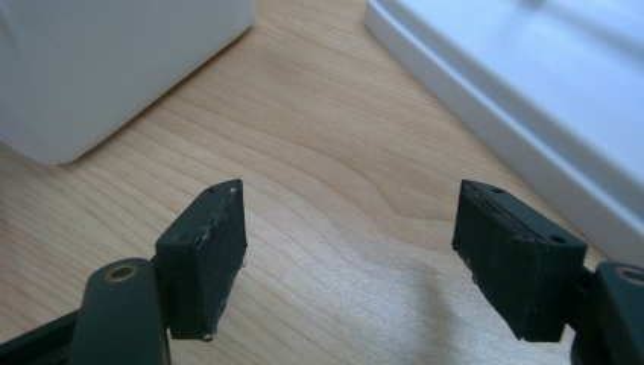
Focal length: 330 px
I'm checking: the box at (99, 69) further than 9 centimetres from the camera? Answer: yes
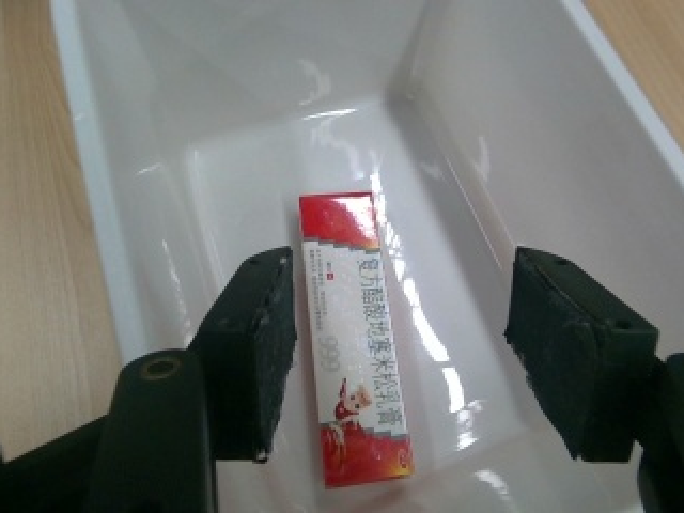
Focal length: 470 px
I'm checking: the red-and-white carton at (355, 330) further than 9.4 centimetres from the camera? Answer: yes
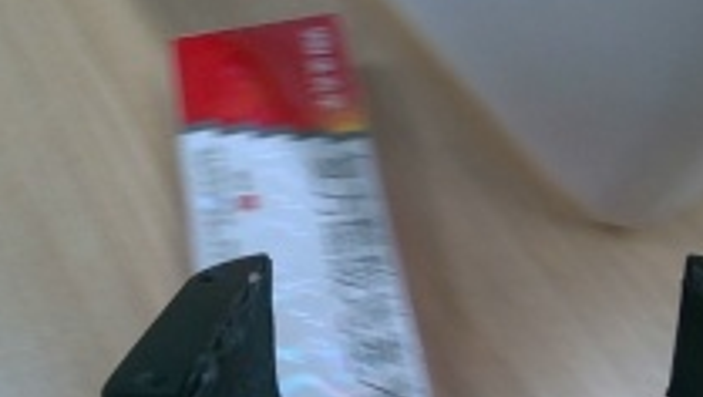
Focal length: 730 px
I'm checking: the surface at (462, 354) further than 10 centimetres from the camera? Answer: yes
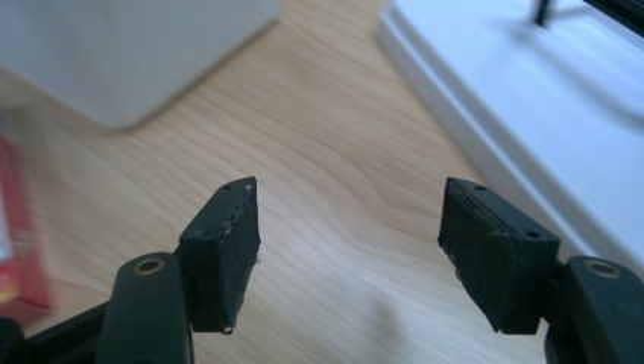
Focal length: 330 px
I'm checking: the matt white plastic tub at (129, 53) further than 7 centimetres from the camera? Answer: yes
